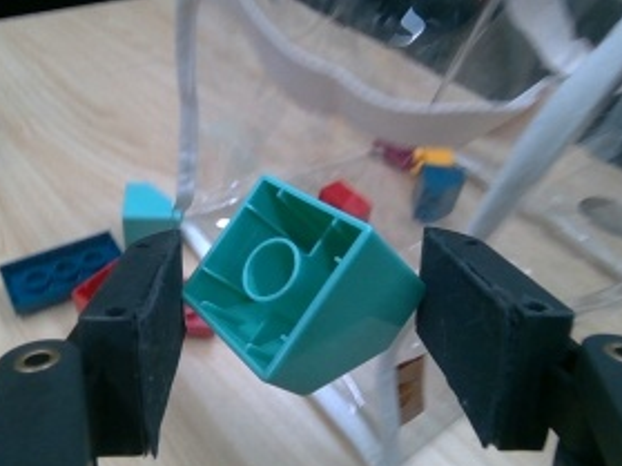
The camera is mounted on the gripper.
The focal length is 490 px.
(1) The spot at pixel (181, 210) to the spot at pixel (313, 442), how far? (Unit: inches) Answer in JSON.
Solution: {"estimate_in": 6.0}
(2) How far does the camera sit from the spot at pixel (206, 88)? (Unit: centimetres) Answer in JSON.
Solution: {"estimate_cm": 25.6}
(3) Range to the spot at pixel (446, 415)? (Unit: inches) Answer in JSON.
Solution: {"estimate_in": 10.1}
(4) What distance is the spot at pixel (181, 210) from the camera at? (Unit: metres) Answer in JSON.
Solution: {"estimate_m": 0.294}
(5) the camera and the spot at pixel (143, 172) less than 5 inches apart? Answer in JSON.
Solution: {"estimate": false}
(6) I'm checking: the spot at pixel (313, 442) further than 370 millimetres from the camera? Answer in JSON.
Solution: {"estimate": false}
